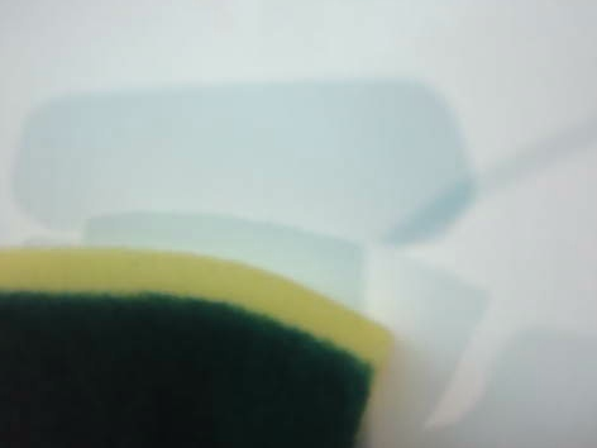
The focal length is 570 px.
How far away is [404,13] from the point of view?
0.282 feet

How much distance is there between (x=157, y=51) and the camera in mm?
100

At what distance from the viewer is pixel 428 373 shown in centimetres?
8.8

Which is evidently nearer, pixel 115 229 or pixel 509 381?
pixel 509 381

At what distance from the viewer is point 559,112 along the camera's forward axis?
3.14 inches

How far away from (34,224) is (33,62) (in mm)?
30

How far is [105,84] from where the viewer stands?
10.4cm

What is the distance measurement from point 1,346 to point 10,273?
1.2 cm

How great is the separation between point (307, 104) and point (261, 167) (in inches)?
0.50

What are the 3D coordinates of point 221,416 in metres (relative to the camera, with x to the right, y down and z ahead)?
(-0.011, 0.029, 0.086)

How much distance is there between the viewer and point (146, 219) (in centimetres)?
10.3

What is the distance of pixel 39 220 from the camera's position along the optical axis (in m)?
0.110

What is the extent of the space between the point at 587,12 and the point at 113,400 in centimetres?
8.8

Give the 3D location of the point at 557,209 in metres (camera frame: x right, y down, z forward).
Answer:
(0.037, -0.002, 0.081)

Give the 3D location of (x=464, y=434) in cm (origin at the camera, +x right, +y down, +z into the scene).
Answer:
(2.6, 3.2, 8.7)

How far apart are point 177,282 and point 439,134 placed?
0.046m

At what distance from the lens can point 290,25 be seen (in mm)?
92

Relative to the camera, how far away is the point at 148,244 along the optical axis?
0.102 m
